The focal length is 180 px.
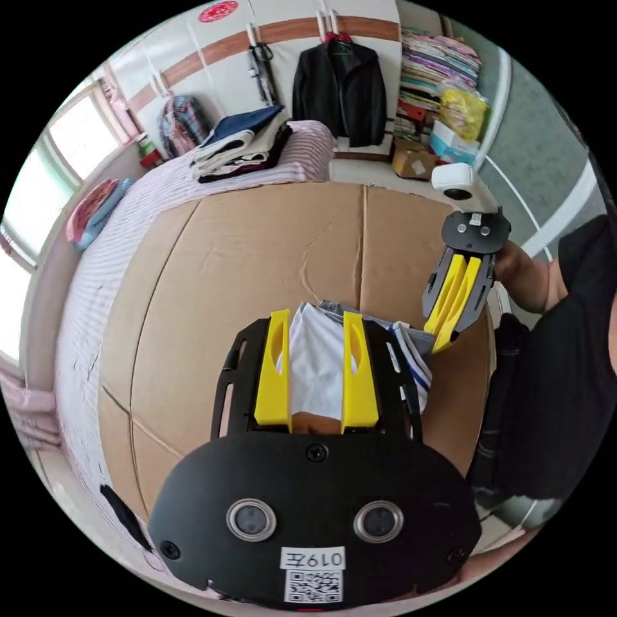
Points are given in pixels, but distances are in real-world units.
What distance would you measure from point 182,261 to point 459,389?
0.889 m

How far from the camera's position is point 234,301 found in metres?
0.438

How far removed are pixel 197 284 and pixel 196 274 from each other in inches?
1.49

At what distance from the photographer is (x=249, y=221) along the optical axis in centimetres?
52.7

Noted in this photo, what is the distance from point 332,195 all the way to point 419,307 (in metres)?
0.433

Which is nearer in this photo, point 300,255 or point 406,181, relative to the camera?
point 300,255

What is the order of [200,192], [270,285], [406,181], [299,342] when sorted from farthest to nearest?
[406,181] → [200,192] → [270,285] → [299,342]

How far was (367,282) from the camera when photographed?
407 millimetres

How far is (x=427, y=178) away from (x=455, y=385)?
2.650 metres

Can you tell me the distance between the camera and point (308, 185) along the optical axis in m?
0.546

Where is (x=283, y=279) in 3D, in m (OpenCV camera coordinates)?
(-0.070, -0.083, 0.438)

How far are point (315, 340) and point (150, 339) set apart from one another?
54.6cm

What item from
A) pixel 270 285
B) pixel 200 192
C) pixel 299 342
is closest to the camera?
pixel 299 342

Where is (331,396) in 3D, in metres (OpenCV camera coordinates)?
(0.038, 0.158, 0.324)

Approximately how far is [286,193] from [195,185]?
694 mm

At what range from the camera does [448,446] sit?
273 millimetres

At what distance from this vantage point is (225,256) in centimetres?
49.5

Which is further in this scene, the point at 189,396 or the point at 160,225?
the point at 160,225

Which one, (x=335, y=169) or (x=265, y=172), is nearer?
(x=265, y=172)

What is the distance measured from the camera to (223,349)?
399 millimetres

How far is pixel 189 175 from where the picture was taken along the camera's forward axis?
2.767ft

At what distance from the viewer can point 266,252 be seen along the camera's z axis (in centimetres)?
47.3

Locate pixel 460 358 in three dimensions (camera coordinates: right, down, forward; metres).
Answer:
(0.344, 0.106, 0.329)
